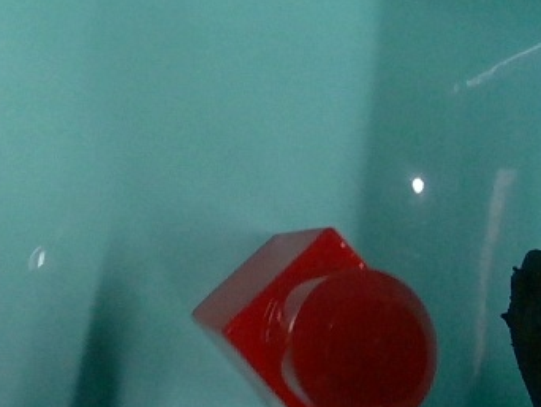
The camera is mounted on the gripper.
Current distance from fingertips to the red block at (328, 341), in centimetres? Format: JSON -> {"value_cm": 2}
